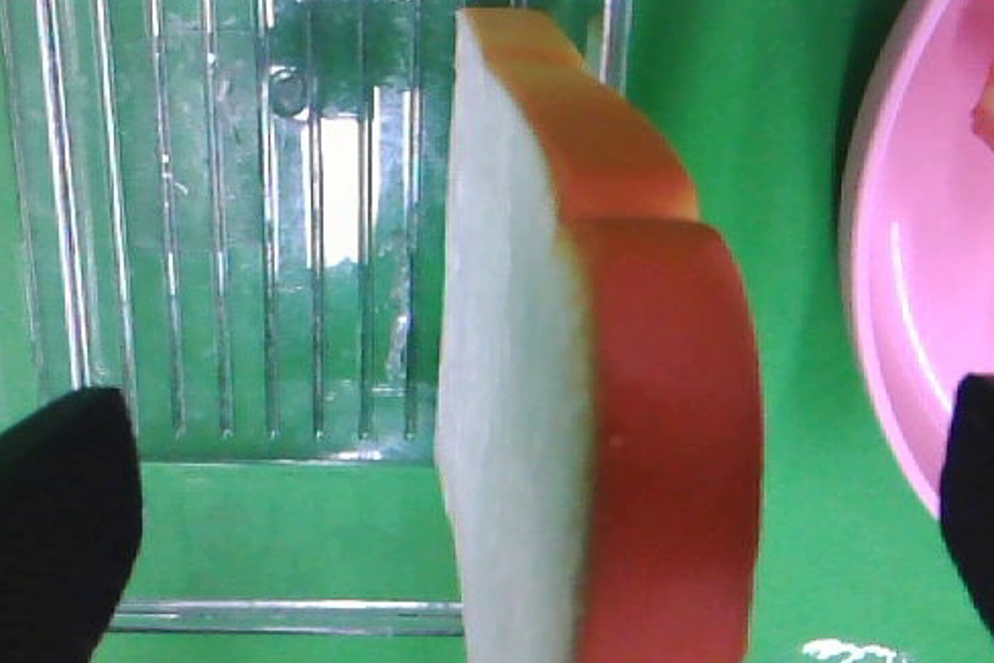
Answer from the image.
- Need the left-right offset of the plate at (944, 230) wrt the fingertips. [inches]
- Roughly 3.7 inches to the right.
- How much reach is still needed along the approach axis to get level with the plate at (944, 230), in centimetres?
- About 10.8 centimetres, forward only.
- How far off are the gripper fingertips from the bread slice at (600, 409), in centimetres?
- Estimated at 2.4 centimetres.
